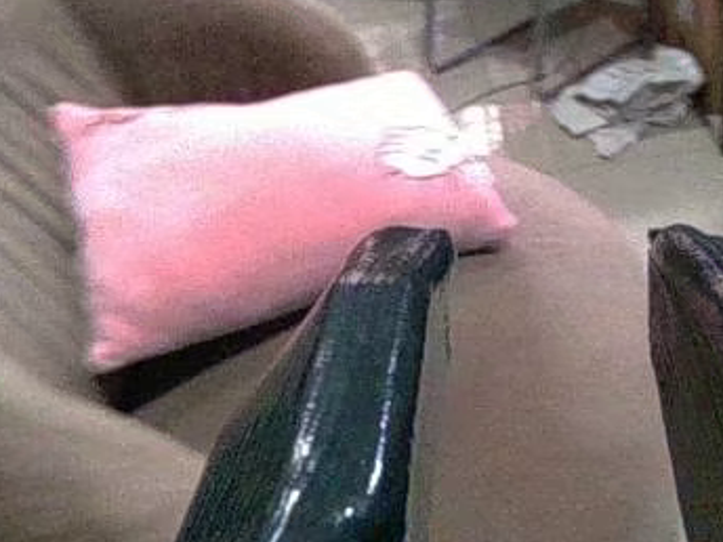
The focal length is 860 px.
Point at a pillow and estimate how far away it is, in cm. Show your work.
Pixel: (219, 215)
Edge pixels: (81, 237), (491, 177)
Size in the image = √((491 − 81)² + (237 − 177)²) = 414 px
Real size ≈ 36.4 cm
Depth = focal length × real size / size in the image = 860 × 36.4 / 414 = 75.6 cm
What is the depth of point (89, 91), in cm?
85.2
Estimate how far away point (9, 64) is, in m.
0.798
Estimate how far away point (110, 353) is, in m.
0.681
